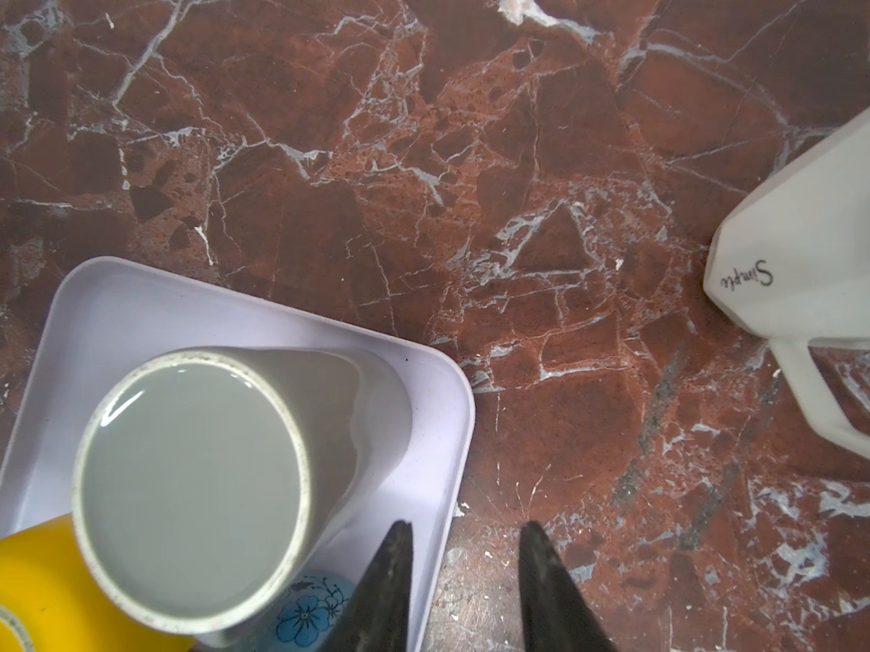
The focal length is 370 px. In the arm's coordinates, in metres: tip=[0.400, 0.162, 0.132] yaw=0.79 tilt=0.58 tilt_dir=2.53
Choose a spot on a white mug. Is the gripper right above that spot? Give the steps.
White mug: pixel (852, 254)
Spot straight below the gripper: (478, 444)
Offset right in the picture ≈ 0.119 m
Offset up in the picture ≈ 0.073 m
Picture right, in the arm's axes = (cos(yaw), sin(yaw)) = (cos(0.79), sin(0.79)) = (0.704, 0.710)
Picture up, in the arm's axes = (-sin(yaw), cos(yaw)) = (-0.710, 0.704)
Move = offset right × picture right + offset up × picture up = 0.119 × (0.704, 0.710) + 0.073 × (-0.710, 0.704) = (0.032, 0.136) m
Target = tip + move = (0.400, 0.162) + (0.032, 0.136) = (0.432, 0.298) m
Distance to move = √(0.032² + 0.136²) = 0.140 m
Lined up (within 0.02 m)? 0.140 ≥ 0.02, so no
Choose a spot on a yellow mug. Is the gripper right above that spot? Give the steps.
Yellow mug: pixel (30, 603)
Spot straight below the gripper: (478, 444)
Offset right in the picture ≈ -0.156 m
Offset up in the picture ≈ -0.037 m
Picture right, in the arm's axes = (cos(yaw), sin(yaw)) = (cos(0.79), sin(0.79)) = (0.704, 0.710)
Picture up, in the arm's axes = (-sin(yaw), cos(yaw)) = (-0.710, 0.704)
Move = offset right × picture right + offset up × picture up = -0.156 × (0.704, 0.710) + (-0.037) × (-0.710, 0.704) = (-0.084, -0.137) m
Target = tip + move = (0.400, 0.162) + (-0.084, -0.137) = (0.316, 0.025) m
Distance to move = √((-0.084)² + (-0.137)²) = 0.161 m
Lined up (within 0.02 m)? 0.161 ≥ 0.02, so no
